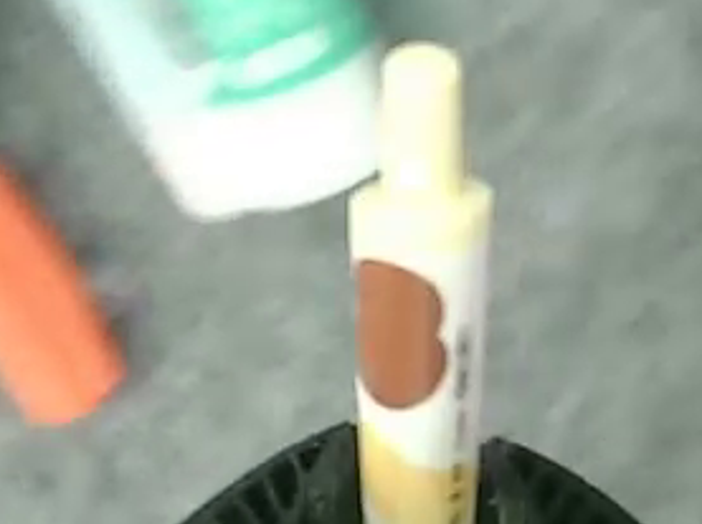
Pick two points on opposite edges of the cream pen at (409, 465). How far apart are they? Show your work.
Actual size ≈ 1.2 cm
Edges: (361, 465), (475, 465)
Size in pixels = 475 - 361 = 114 px
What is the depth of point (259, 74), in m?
0.12
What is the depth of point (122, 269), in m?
0.16
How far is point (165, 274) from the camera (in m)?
0.16
